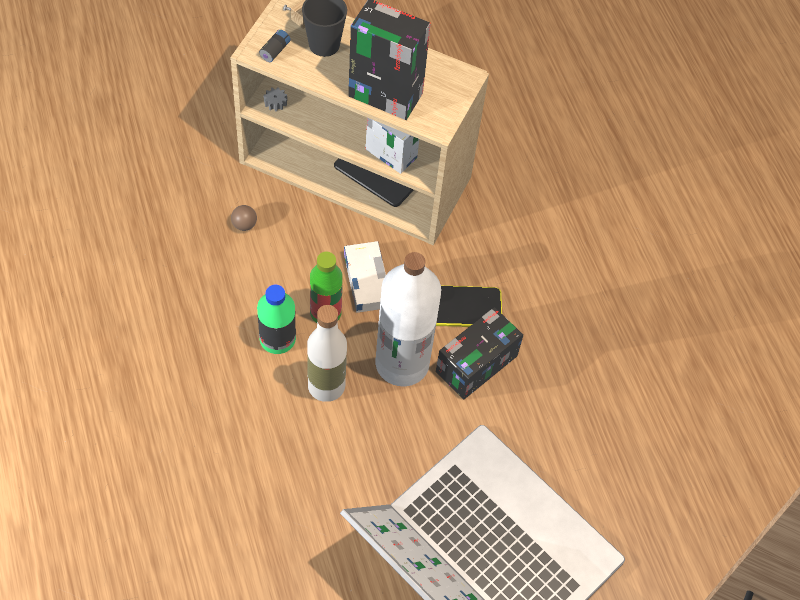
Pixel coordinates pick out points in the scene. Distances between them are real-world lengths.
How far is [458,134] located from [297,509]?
24.77 inches

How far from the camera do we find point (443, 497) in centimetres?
200.3

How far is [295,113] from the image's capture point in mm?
2190

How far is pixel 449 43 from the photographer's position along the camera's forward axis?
247.6 centimetres

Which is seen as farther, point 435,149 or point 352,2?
point 352,2

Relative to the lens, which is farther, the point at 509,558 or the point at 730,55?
the point at 730,55

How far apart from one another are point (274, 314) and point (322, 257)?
0.378 ft

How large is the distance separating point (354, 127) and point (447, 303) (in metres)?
0.331

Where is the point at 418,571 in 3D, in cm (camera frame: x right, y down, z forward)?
(2.6, 37.6, 182.0)

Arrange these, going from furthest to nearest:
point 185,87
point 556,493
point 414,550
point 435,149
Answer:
point 185,87 → point 435,149 → point 556,493 → point 414,550

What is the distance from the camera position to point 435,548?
1962mm

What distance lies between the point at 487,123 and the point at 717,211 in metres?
0.439

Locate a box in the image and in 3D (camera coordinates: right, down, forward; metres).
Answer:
(365, 274), at (-0.057, -0.042, 2.178)

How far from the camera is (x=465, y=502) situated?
200.2 centimetres

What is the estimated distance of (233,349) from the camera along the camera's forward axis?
6.972 feet

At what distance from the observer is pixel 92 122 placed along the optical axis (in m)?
2.338

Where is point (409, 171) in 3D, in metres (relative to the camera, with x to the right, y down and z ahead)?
(0.016, -0.210, 2.143)

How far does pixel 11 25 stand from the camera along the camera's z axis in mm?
2440
